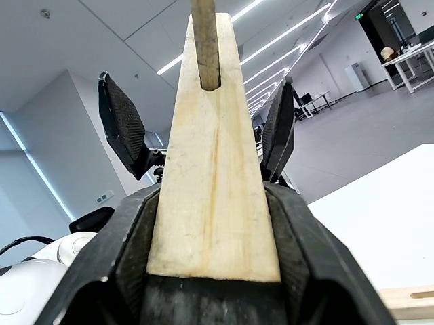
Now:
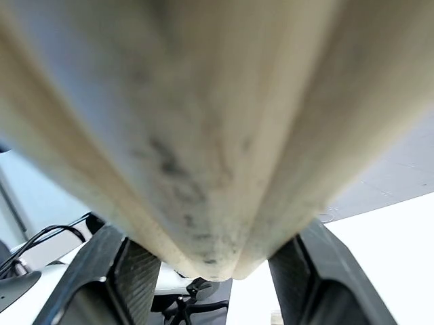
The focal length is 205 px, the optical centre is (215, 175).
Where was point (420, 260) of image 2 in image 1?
[391, 219]
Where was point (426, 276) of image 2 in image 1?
[399, 231]
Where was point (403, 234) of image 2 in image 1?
[371, 201]
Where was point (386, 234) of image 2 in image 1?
[358, 205]
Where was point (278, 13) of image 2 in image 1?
out of view
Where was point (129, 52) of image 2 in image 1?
out of view
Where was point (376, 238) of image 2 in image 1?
[349, 210]
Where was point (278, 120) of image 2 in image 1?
out of view
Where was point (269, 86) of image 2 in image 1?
out of view
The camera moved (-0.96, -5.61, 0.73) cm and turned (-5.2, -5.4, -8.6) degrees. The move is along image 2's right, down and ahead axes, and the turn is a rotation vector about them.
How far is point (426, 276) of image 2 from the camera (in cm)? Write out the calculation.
In image 1: (399, 231)
Lens distortion: too large to triangulate
Depth ~ 36.1 cm
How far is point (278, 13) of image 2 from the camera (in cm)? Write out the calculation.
In image 1: out of view, so can't triangulate
Depth ~ 3.1 cm
